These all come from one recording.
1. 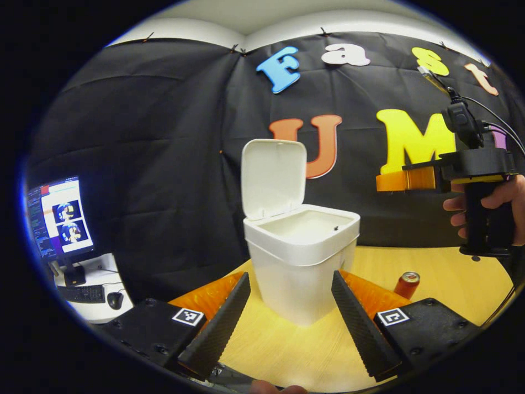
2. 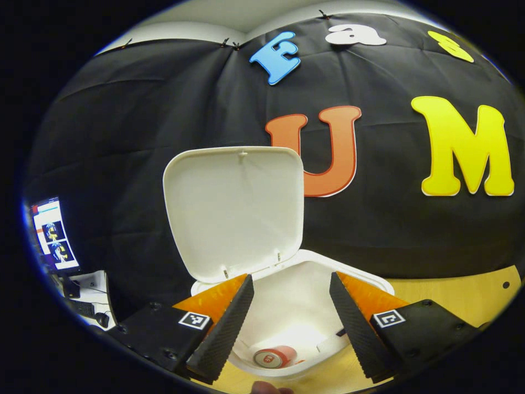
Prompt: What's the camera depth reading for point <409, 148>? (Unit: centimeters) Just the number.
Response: 30.1

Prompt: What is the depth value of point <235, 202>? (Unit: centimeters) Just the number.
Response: 20.4

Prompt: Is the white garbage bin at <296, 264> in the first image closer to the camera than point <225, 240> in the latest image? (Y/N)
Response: N

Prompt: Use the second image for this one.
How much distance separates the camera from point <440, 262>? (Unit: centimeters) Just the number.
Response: 27.2

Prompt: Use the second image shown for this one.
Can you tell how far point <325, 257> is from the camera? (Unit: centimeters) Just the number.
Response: 24.0

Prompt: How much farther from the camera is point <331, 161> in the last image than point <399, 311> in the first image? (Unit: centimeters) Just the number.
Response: 39.5

